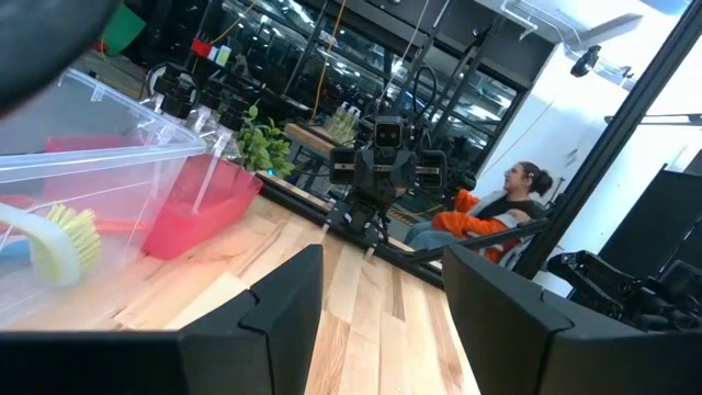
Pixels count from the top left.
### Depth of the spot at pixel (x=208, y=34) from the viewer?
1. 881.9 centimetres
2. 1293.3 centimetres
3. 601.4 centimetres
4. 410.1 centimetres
4

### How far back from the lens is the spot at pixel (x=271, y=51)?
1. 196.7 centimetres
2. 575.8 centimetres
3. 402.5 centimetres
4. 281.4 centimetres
3

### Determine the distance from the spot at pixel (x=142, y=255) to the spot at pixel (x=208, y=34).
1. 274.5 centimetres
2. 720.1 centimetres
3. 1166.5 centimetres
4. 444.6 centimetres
4

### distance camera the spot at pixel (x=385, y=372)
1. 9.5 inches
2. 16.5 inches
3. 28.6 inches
2

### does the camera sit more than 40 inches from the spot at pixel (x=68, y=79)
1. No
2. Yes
1

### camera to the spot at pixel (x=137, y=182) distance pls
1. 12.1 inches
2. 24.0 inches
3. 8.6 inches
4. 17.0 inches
1

